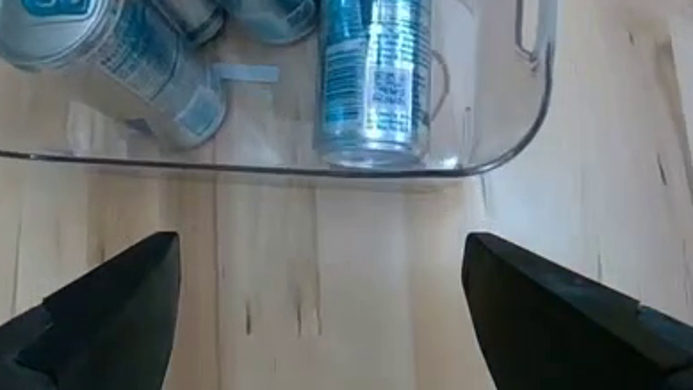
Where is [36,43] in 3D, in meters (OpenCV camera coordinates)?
(-0.104, -0.051, 0.180)

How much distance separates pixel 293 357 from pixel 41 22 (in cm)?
19.5

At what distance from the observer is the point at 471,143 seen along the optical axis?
30.1 cm

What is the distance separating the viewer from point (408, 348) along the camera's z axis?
0.291 m

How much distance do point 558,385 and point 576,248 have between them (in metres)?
0.221

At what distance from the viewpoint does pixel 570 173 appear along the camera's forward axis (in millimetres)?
295

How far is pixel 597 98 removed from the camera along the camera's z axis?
11.75 inches

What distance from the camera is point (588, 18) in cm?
30.5

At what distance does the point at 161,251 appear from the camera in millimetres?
92

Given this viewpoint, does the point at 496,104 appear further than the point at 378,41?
Yes

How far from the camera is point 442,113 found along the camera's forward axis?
304 mm

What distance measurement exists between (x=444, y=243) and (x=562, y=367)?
0.703 feet

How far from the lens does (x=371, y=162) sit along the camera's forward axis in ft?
0.870

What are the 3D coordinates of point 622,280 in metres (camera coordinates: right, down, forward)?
(0.125, 0.038, 0.287)

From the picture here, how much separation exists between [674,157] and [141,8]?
0.249 metres

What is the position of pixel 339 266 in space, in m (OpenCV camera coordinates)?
(-0.005, 0.036, 0.298)

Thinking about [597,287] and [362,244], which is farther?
[362,244]

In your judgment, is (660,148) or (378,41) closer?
(378,41)

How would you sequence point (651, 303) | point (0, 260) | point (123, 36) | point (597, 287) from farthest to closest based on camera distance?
point (0, 260)
point (651, 303)
point (123, 36)
point (597, 287)

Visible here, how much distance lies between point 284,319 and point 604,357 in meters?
0.236

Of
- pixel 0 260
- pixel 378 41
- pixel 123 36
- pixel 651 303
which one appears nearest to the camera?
pixel 123 36

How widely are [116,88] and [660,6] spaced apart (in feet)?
0.861

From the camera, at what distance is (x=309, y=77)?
313 mm
